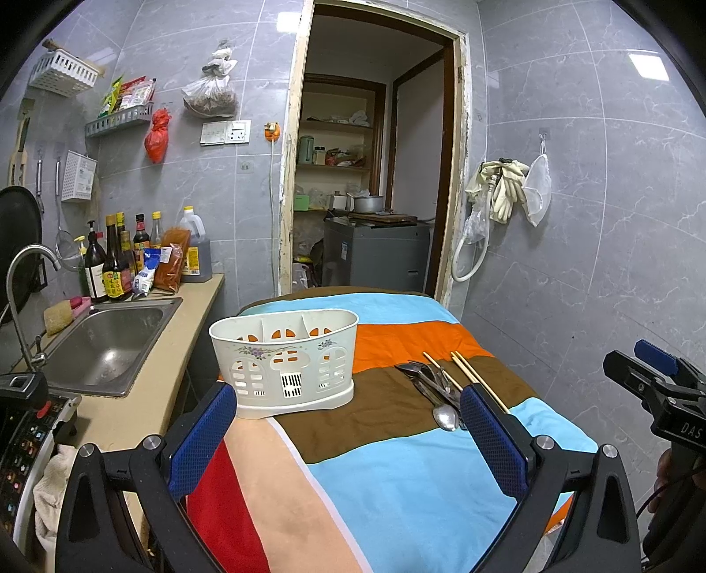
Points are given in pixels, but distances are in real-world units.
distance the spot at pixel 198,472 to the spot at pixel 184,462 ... 1.1 cm
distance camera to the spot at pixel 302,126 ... 186.7 cm
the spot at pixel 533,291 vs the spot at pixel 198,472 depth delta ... 77.3 cm
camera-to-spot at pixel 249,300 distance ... 97.4 cm
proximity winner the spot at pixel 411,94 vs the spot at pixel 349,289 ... the spot at pixel 349,289
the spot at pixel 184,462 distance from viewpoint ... 6.1 cm
